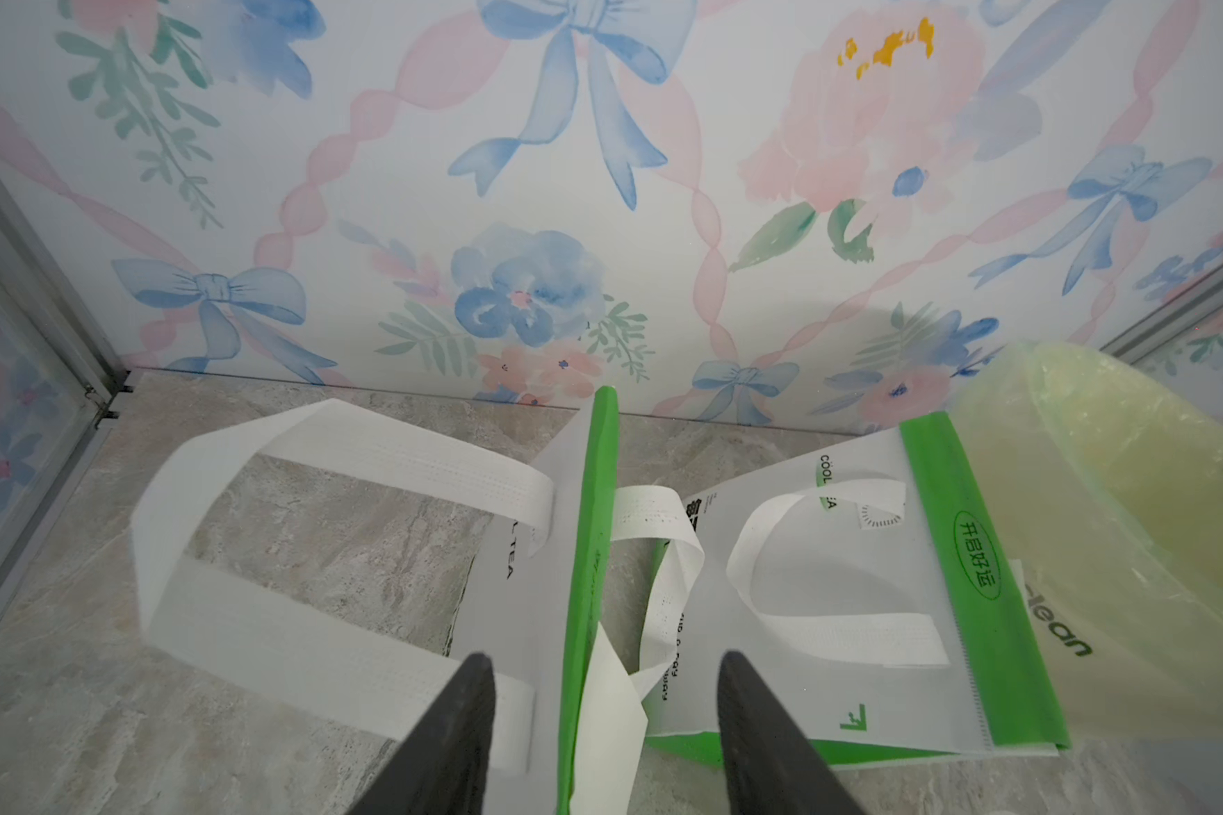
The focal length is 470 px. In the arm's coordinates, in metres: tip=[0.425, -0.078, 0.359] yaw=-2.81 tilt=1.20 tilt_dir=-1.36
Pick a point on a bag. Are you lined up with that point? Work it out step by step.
Bag: at (1114, 509)
Where the gripper would land if it went straight down: (529, 741)
Gap right in the picture: about 0.318 m
Gap up in the picture: about 0.109 m
Picture right, in the arm's axes = (cos(yaw), sin(yaw)) = (cos(-2.81), sin(-2.81)) = (-0.946, -0.326)
Picture up, in the arm's axes = (-sin(yaw), cos(yaw)) = (0.326, -0.946)
Move = gap right * picture right + gap up * picture up = 0.318 * (-0.946, -0.326) + 0.109 * (0.326, -0.946) = (-0.265, -0.207) m
New position = tip + move = (0.425, -0.078) + (-0.265, -0.207) = (0.160, -0.285) m
Distance to move = sqrt((-0.265)^2 + (-0.207)^2) = 0.336 m
Lined up (within 0.02 m)? 0.336 >= 0.02, so no
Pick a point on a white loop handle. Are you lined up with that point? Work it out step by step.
White loop handle: at (897, 639)
Where the gripper would land if it went straight down: (529, 741)
Gap right in the picture: about 0.208 m
Gap up in the picture: about 0.055 m
Picture right, in the arm's axes = (cos(yaw), sin(yaw)) = (cos(-2.81), sin(-2.81)) = (-0.946, -0.326)
Picture up, in the arm's axes = (-sin(yaw), cos(yaw)) = (0.326, -0.946)
Move = gap right * picture right + gap up * picture up = 0.208 * (-0.946, -0.326) + 0.055 * (0.326, -0.946) = (-0.179, -0.120) m
New position = tip + move = (0.425, -0.078) + (-0.179, -0.120) = (0.246, -0.198) m
Distance to move = sqrt((-0.179)^2 + (-0.120)^2) = 0.216 m
Lined up (within 0.02 m)? 0.216 >= 0.02, so no
